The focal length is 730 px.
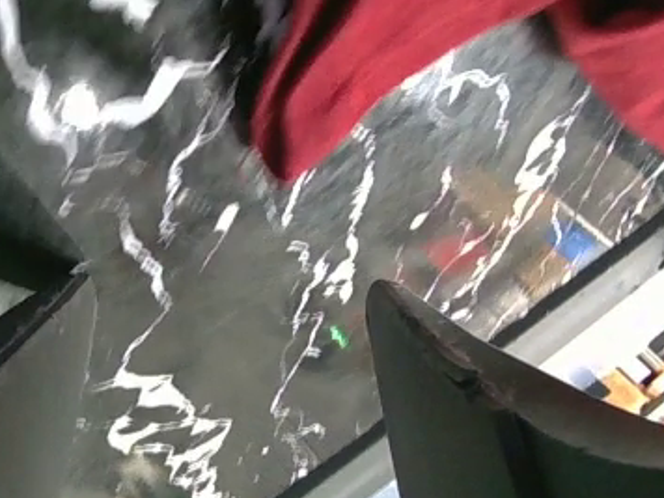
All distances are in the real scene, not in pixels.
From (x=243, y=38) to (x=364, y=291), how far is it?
0.141 metres

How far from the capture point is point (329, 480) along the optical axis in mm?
437

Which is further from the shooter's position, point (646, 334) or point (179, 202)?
point (646, 334)

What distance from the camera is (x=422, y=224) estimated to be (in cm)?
24.4

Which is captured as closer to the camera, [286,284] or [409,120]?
[409,120]

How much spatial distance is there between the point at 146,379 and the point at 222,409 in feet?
0.191

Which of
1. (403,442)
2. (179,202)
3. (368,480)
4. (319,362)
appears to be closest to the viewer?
(403,442)

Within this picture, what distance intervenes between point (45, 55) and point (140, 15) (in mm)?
16

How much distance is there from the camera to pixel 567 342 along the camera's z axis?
60.9 cm

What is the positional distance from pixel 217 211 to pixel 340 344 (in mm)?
128

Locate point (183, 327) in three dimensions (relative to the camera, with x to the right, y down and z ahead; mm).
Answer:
(-39, 20, 189)

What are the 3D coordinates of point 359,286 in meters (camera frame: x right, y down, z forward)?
(0.008, 0.012, 0.248)

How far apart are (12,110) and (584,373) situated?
850 mm

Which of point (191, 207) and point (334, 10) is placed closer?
point (334, 10)

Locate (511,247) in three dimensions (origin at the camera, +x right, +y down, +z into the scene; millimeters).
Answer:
(77, -1, 331)

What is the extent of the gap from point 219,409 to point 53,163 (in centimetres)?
14.8

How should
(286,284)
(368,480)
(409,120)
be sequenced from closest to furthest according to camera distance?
(409,120) < (286,284) < (368,480)

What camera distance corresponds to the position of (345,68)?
13.9 centimetres

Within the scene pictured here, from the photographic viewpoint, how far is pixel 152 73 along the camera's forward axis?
118 mm

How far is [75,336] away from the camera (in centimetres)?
13.5

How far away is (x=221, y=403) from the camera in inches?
9.64

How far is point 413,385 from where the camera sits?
116mm

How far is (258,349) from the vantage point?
232mm
